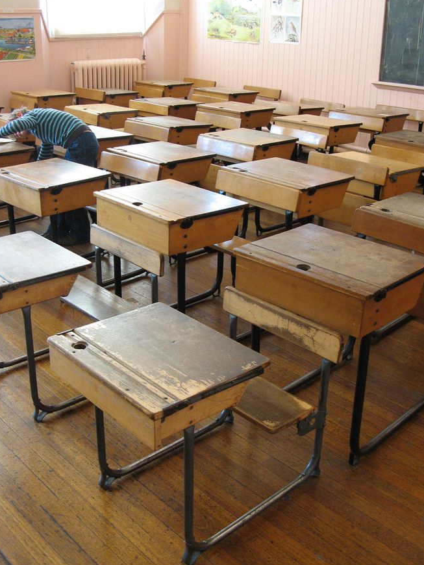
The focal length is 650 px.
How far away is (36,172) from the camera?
387 cm

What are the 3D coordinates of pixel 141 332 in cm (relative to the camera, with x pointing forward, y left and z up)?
(207, 22, -16)

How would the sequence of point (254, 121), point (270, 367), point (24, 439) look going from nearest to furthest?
point (24, 439)
point (270, 367)
point (254, 121)

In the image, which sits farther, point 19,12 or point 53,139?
point 19,12

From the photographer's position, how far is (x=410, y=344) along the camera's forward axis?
137 inches

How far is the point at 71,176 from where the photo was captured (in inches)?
148

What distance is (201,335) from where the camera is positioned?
6.81 ft

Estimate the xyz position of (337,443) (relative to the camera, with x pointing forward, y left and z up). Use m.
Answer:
(2.65, -0.51, -0.66)

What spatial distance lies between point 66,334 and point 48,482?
0.67m

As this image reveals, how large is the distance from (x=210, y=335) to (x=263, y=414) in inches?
13.6

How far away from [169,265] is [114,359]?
259cm

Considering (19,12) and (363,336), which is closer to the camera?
(363,336)

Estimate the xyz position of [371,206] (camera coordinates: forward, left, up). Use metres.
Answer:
(3.17, -0.79, 0.37)

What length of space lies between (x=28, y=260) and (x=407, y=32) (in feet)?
17.9

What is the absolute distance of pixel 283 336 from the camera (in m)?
2.36

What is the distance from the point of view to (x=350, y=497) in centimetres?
236

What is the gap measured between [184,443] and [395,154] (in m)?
3.49

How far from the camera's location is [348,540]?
2158 millimetres

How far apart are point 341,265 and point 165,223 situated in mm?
857

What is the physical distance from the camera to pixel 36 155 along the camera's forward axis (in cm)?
613

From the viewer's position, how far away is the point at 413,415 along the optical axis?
285cm

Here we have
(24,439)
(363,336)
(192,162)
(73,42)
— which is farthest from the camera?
(73,42)

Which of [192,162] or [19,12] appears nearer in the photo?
[192,162]
